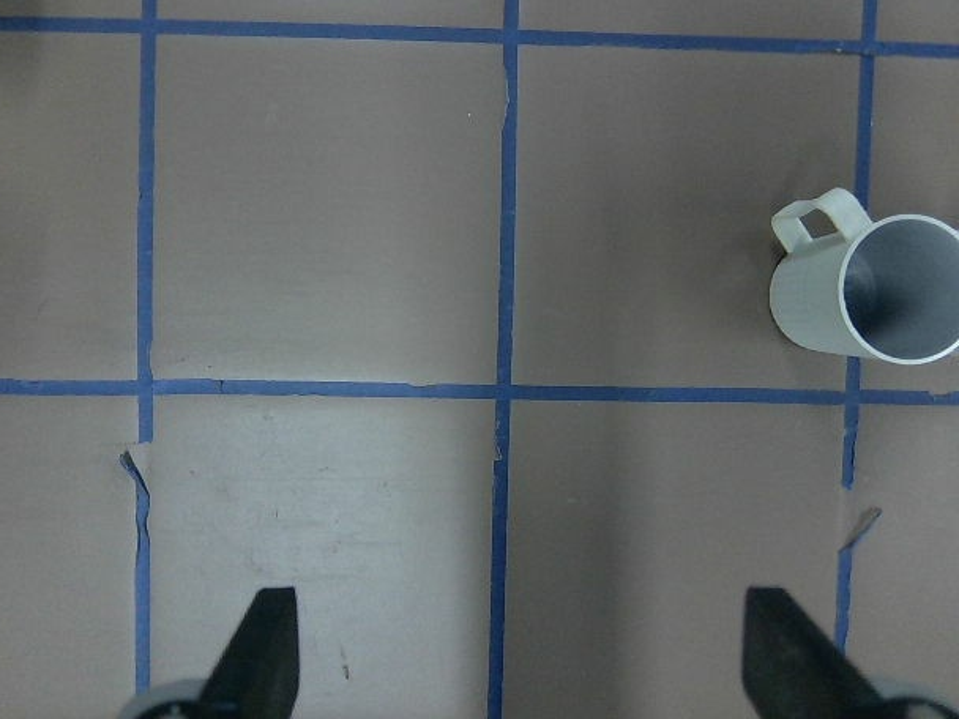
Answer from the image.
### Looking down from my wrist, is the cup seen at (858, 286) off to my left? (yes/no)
No

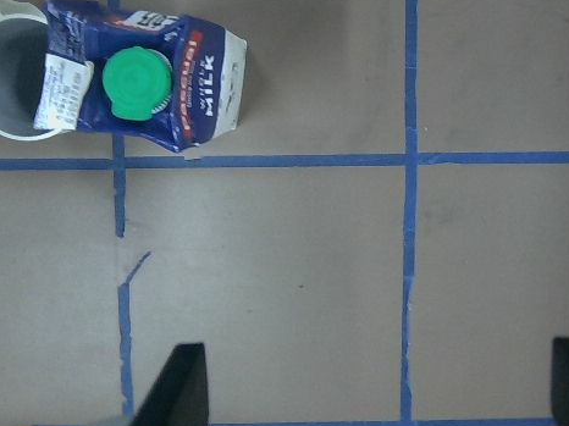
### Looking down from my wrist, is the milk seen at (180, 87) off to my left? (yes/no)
Yes

